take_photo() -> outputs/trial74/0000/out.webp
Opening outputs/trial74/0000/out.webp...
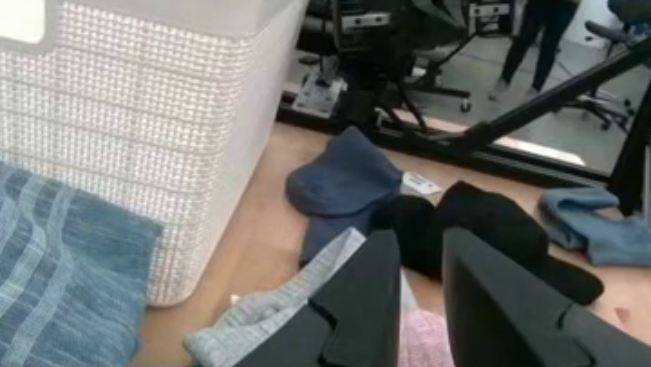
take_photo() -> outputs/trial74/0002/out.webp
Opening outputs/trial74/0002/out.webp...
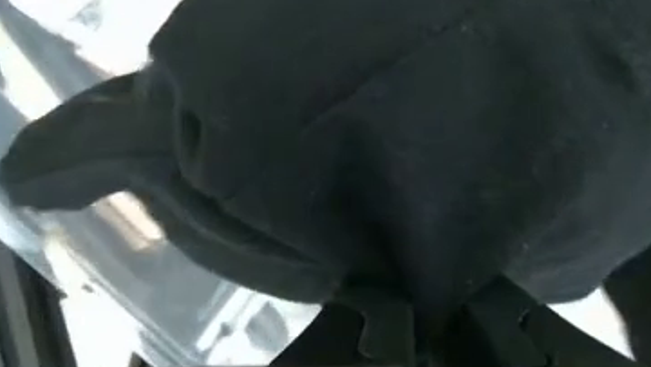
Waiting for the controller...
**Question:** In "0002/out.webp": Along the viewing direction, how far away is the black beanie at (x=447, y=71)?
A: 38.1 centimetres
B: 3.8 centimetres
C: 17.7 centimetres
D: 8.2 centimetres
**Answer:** D

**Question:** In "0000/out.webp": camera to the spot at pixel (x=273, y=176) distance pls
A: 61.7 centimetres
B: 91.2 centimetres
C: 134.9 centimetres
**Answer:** A

